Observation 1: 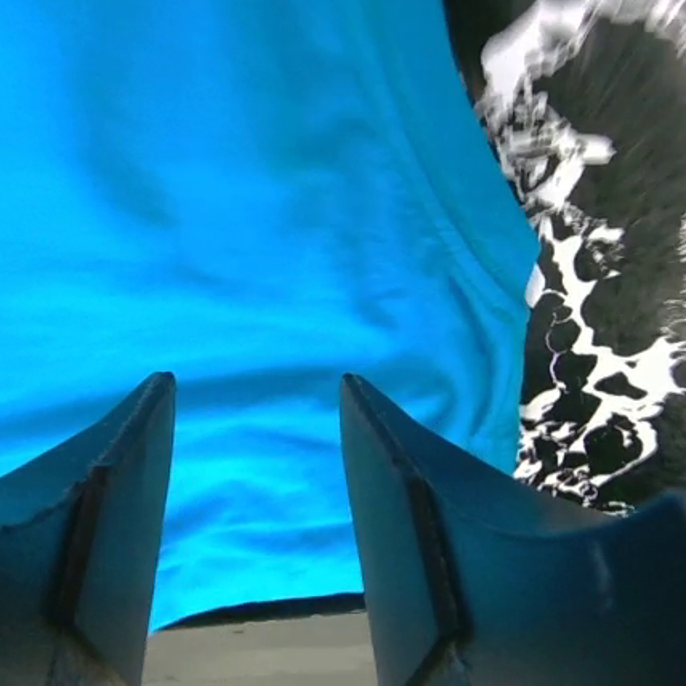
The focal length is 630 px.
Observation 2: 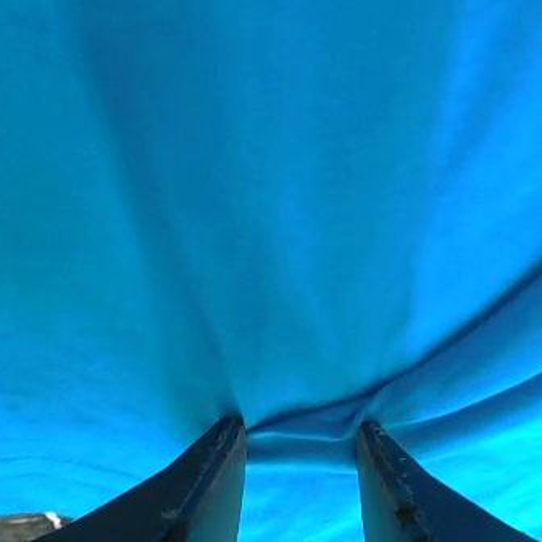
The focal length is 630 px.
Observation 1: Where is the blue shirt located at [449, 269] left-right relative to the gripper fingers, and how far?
right by 5.4 centimeters
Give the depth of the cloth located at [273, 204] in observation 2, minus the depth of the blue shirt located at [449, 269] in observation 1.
-7.1 centimeters
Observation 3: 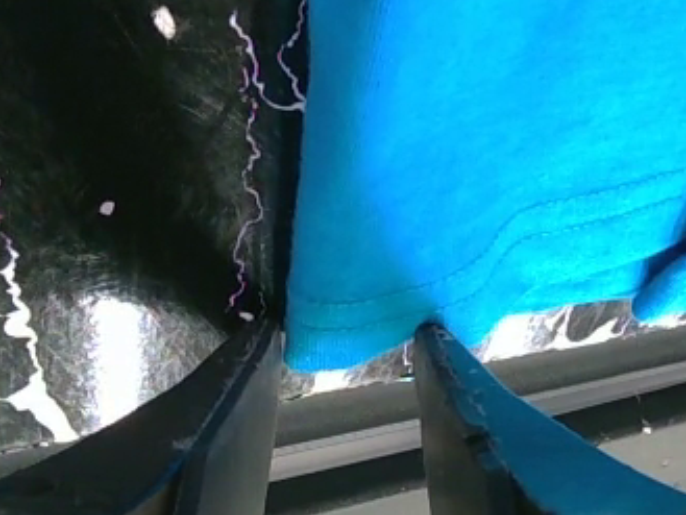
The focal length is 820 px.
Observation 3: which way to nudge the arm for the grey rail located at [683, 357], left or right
right
